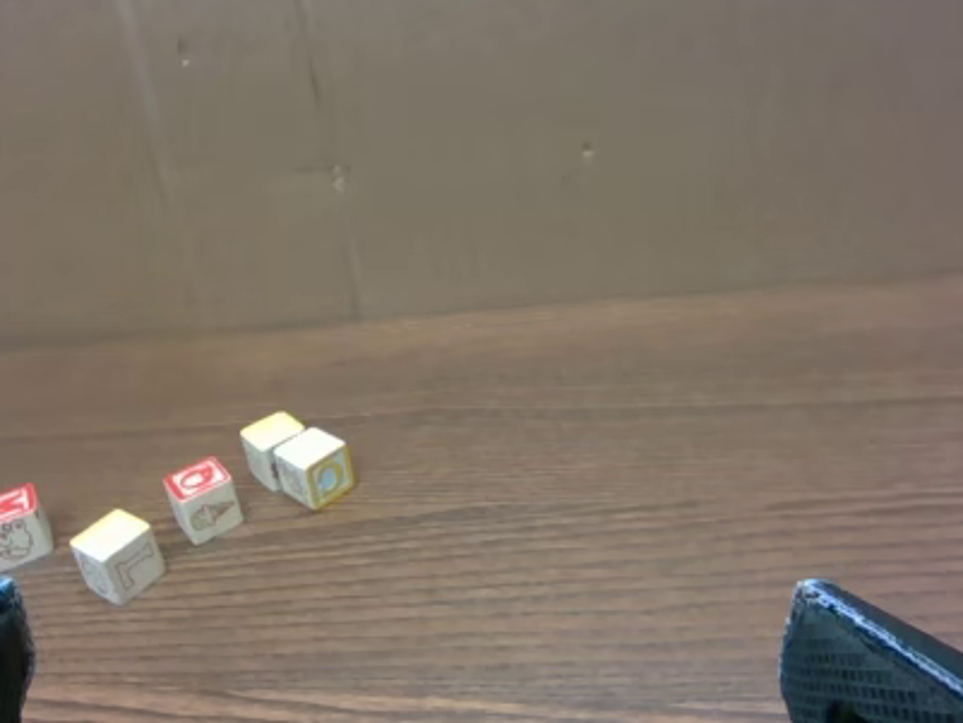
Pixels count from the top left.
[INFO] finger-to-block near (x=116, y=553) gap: 32.1 cm
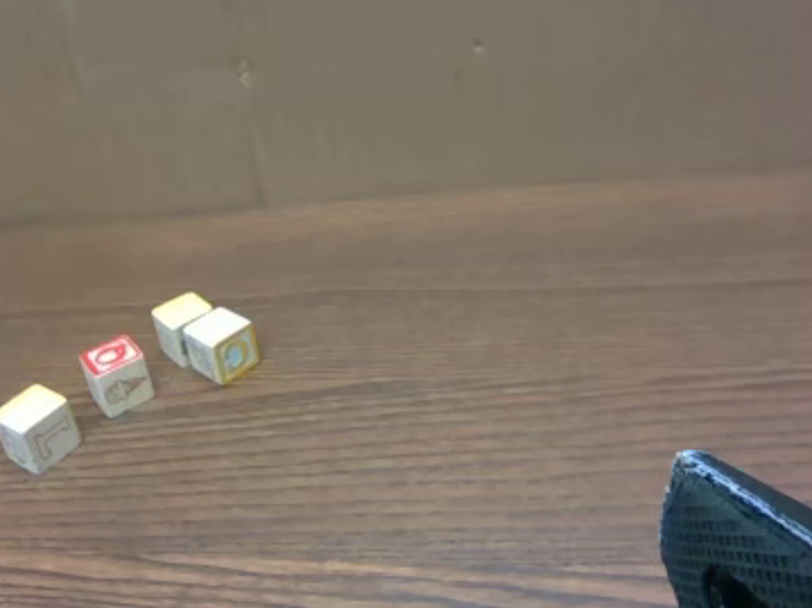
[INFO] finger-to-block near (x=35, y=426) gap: 32.1 cm
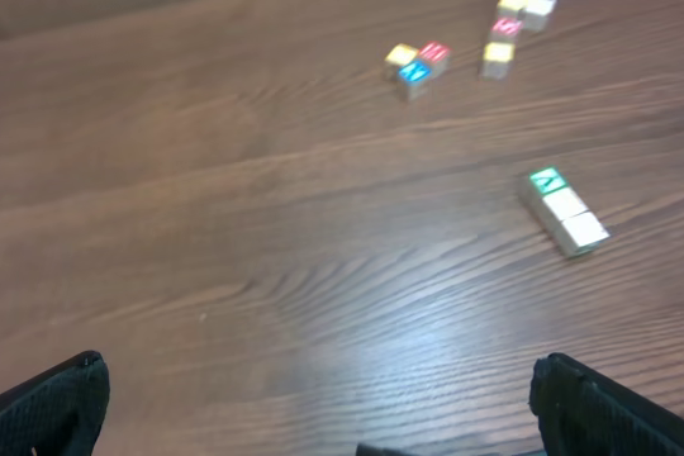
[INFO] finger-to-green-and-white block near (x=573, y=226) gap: 39.7 cm
